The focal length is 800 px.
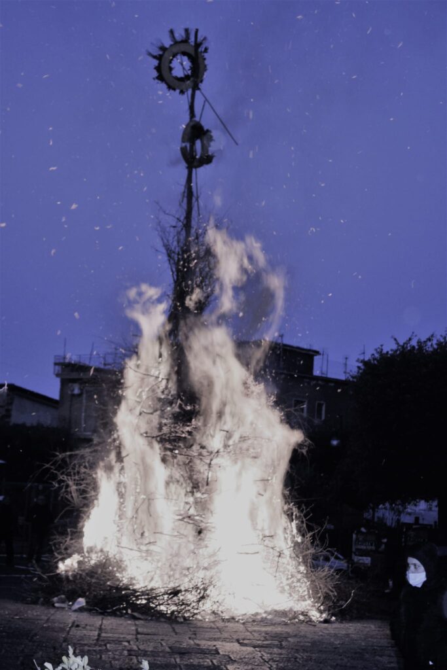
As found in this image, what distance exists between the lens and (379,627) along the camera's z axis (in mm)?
11094

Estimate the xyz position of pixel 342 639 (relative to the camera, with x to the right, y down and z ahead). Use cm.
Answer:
(143, 366, 964)

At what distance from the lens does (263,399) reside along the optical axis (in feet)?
42.1

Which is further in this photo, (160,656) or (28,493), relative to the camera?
(28,493)

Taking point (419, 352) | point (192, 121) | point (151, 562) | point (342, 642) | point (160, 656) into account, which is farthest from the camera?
point (419, 352)

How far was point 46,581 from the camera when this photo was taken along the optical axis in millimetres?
12039

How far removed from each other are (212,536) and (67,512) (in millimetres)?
16545

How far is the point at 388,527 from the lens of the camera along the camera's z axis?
25.0 metres

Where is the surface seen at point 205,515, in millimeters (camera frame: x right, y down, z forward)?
(-258, 2629, 11695)

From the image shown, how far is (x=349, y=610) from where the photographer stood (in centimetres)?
1195

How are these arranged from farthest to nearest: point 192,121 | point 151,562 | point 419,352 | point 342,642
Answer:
point 419,352, point 192,121, point 151,562, point 342,642

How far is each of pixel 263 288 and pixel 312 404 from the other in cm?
3142

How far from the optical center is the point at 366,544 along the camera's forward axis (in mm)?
20688

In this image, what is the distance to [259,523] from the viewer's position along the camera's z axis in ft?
39.0

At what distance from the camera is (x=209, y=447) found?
1227 cm

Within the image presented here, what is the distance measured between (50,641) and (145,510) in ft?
13.0

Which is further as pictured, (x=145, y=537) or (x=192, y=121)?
(x=192, y=121)

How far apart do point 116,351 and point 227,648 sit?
6.74 meters

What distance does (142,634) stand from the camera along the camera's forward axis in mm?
9133

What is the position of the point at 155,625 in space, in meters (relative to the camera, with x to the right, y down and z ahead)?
(-0.84, 3.60, 9.91)

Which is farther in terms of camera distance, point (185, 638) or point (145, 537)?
point (145, 537)

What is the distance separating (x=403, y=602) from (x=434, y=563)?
1.09ft

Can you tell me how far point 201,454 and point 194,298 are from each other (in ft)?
8.97
